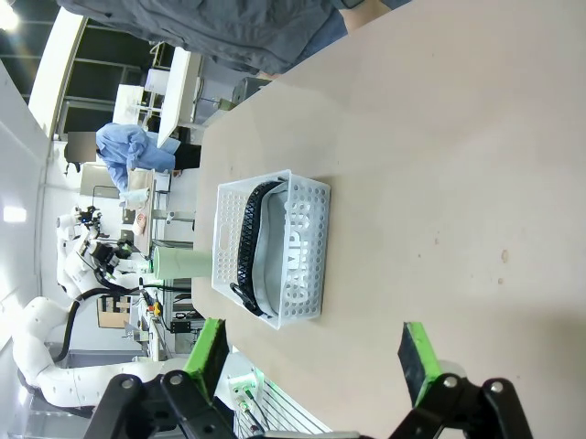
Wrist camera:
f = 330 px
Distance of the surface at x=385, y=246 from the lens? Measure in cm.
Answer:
~37.5 cm.
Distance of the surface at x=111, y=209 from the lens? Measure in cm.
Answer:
~446.9 cm.
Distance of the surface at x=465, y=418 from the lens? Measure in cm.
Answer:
~8.4 cm.
